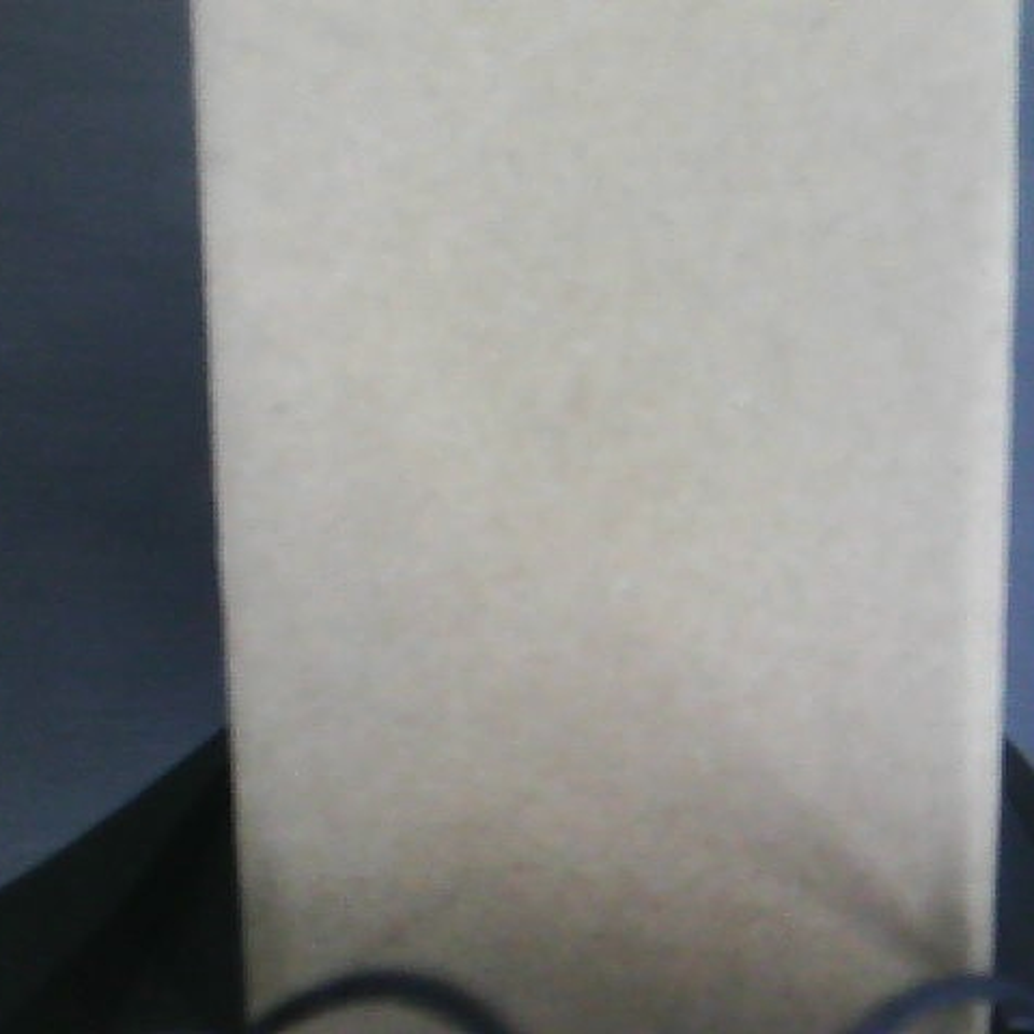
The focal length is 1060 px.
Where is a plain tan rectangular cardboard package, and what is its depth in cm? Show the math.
Position in the image: (610, 302)
Endpoints: (222, 517), (1002, 517)
Apparent span = 1002 − 222 = 780 px
Physical span ≈ 5.6 cm
Depth = focal length × physical span / apparent span = 1060 × 5.6 / 780 = 7.6 cm
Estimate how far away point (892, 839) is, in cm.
7.4
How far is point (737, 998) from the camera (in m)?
0.073
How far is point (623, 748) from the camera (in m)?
0.075
